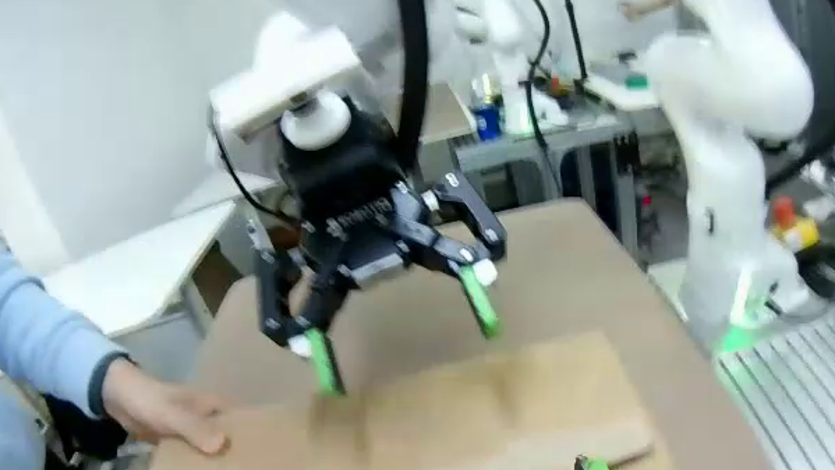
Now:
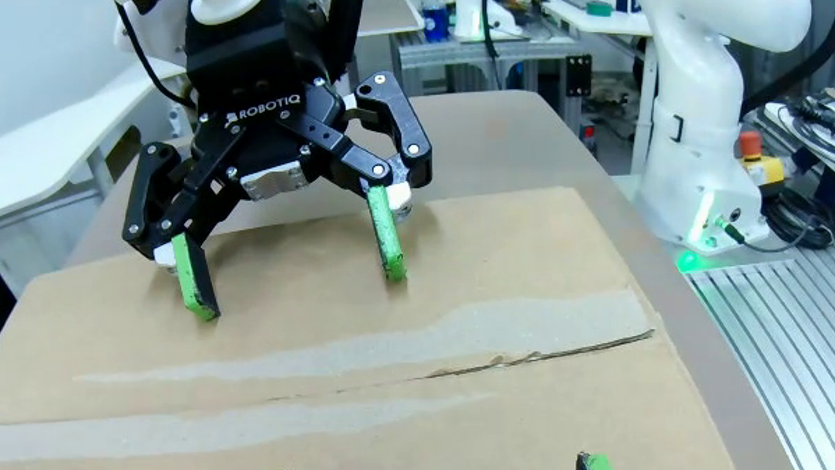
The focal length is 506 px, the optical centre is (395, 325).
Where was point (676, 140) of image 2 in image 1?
[710, 230]
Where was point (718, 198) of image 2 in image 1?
[755, 277]
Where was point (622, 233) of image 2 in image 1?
[662, 336]
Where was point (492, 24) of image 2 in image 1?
[539, 116]
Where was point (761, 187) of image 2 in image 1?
[797, 254]
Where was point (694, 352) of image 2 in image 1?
[722, 438]
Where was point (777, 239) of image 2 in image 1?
[816, 300]
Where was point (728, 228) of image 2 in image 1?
[767, 302]
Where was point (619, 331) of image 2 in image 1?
[632, 449]
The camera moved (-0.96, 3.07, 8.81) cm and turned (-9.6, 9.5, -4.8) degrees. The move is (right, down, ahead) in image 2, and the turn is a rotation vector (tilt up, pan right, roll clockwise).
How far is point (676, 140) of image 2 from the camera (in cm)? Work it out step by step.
Same point in image 1: (710, 230)
Lens distortion: too large to triangulate
Estimated depth ≈ 51.2 cm
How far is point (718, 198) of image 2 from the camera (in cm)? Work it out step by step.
Same point in image 1: (755, 277)
Lens distortion: too large to triangulate
Estimated depth ≈ 53.0 cm
